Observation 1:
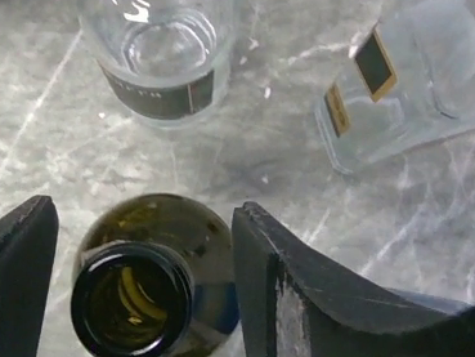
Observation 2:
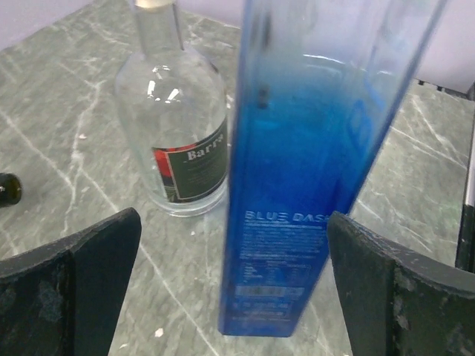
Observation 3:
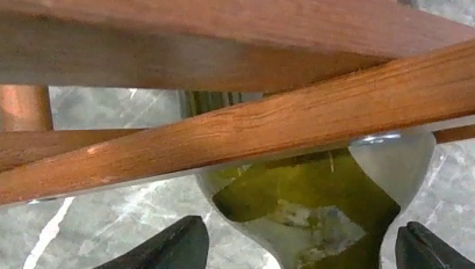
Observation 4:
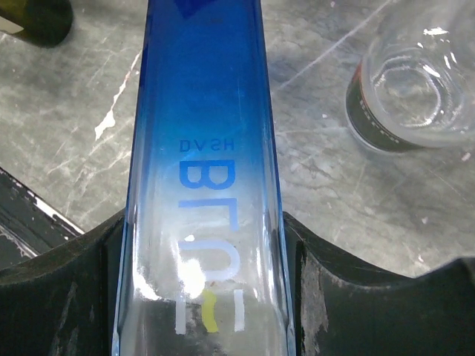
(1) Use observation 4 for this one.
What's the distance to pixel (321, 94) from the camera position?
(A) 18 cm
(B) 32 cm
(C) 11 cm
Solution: (B) 32 cm
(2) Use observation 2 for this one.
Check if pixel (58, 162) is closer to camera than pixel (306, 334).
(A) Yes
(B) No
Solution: (B) No
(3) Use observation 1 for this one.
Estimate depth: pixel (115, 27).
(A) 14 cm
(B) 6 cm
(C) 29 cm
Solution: (C) 29 cm
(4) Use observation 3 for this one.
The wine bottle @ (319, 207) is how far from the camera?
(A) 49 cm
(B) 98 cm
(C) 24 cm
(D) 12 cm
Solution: (D) 12 cm
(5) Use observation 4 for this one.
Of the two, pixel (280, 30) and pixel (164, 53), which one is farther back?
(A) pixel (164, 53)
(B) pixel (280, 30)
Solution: (B) pixel (280, 30)
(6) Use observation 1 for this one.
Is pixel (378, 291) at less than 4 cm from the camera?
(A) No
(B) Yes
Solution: (A) No
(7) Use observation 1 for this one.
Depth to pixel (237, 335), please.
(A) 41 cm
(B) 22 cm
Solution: (A) 41 cm
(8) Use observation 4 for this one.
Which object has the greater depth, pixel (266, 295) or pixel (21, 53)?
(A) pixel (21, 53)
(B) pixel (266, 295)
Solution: (A) pixel (21, 53)
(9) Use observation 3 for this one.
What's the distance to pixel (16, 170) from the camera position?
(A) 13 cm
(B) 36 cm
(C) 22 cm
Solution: (A) 13 cm
